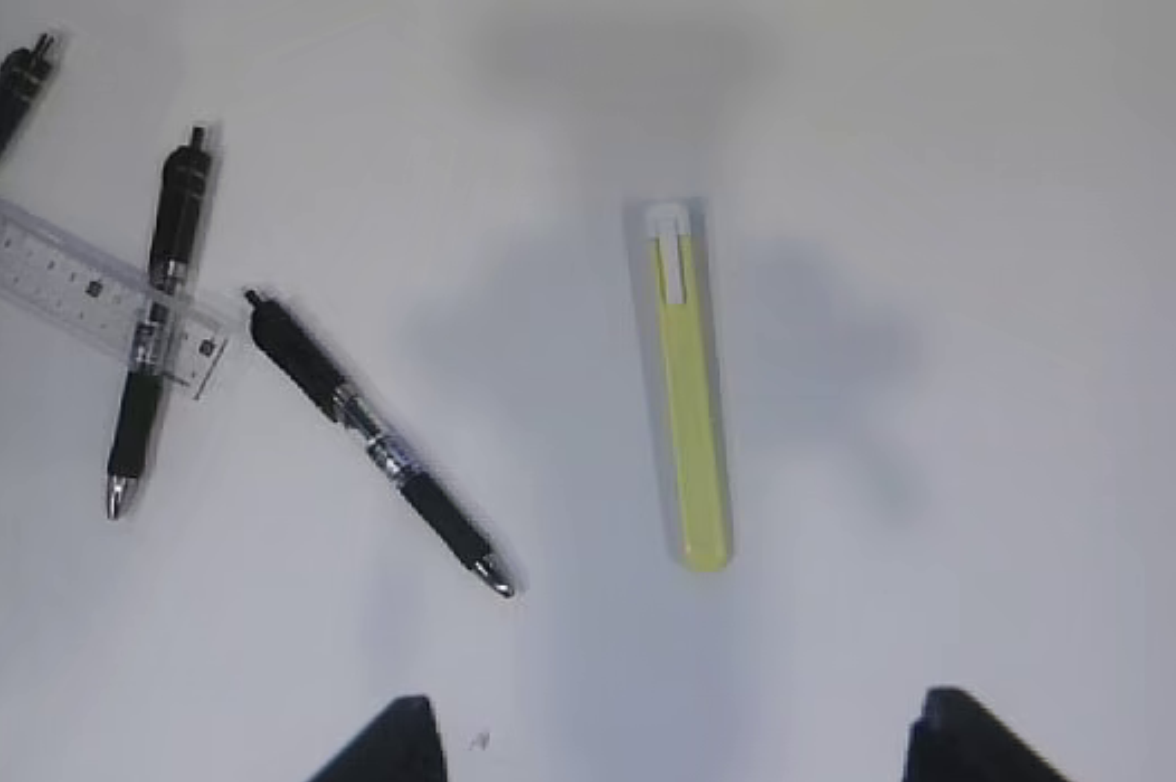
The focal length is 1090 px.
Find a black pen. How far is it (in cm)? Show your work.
Pixel: (278, 334)
Endpoints: (251, 305), (511, 582)
Span in the image = √((511 - 251)² + (582 - 305)²) = 380 px
Physical span ≈ 13.8 cm
Depth = focal length · physical span / span in the image = 1090 · 13.8 / 380 = 39.6 cm
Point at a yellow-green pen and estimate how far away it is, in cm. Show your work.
Pixel: (669, 222)
Endpoints: (670, 205), (708, 569)
Span in the image = √((708 - 670)² + (569 - 205)²) = 366 px
Physical span ≈ 12.7 cm
Depth = focal length · physical span / span in the image = 1090 · 12.7 / 366 = 37.8 cm
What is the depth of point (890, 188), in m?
0.380
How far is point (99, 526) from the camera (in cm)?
41.0
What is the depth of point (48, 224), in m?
0.420
